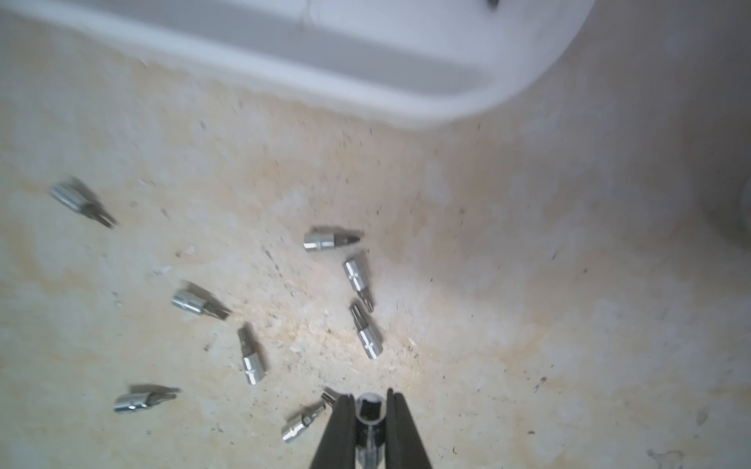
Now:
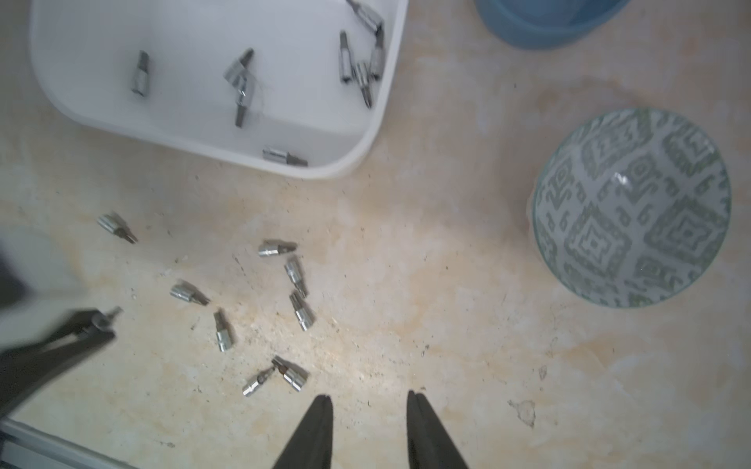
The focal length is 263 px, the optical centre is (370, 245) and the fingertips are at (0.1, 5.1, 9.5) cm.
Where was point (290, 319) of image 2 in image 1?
[348, 340]
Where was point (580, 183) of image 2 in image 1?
out of view
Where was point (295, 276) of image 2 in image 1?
[359, 281]
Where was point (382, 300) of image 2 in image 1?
[484, 315]
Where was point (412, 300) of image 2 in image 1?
[528, 316]
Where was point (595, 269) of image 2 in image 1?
out of view
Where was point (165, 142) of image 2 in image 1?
[151, 45]
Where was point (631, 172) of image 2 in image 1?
out of view
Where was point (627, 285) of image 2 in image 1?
out of view
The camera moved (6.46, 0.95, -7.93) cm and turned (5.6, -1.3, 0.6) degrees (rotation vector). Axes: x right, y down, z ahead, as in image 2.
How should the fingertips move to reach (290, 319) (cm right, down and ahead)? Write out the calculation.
Same point in image 1: (348, 340)
Lens distortion: small
Corrected for the turn = (348, 340) rotated by (-5.6, 1.3, -0.6) degrees = (354, 370)
Shift in x = 354 - 290 = 64 px
Pixels from centre = 354 - 370 = -16 px
Depth = (focal length * move right - pixels from centre * move ahead) / shift = (263 * 6.46 - (-16) * (-7.93)) / 64 = (1698.98 - 126.88) / 64 = 1572.1 / 64 = 24.6 cm
Right of the camera ~ -7.4 cm
Down from the camera ~ 6.5 cm
Offset = (right, down, depth) - fingertips = (-7.4, 6.5, 24.6) - (0.1, 5.1, 9.5) = (-7.5, 1.4, 15.1) cm
Would the fingertips close on that exact spot? no
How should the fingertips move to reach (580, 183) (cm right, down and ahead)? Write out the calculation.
Same point in image 1: out of view, so can't triangulate
Depth by eye ~ 20.7 cm
Right of the camera ~ 16.5 cm
Down from the camera ~ -4.5 cm
Offset = (right, down, depth) - fingertips = (16.5, -4.5, 20.7) - (0.1, 5.1, 9.5) = (16.4, -9.6, 11.2) cm
Would the fingertips close on that exact spot? no
